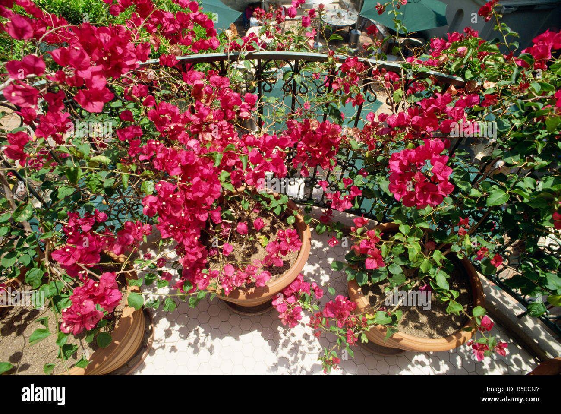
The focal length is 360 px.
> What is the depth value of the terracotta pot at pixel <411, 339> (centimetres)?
105.6 cm
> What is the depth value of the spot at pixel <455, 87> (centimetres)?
103.0 cm
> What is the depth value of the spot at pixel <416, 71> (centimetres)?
101.9 cm
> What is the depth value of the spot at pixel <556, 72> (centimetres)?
83.1 cm
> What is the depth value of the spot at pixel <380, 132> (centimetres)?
102.5 cm
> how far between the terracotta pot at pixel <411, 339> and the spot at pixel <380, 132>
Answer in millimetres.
617 mm
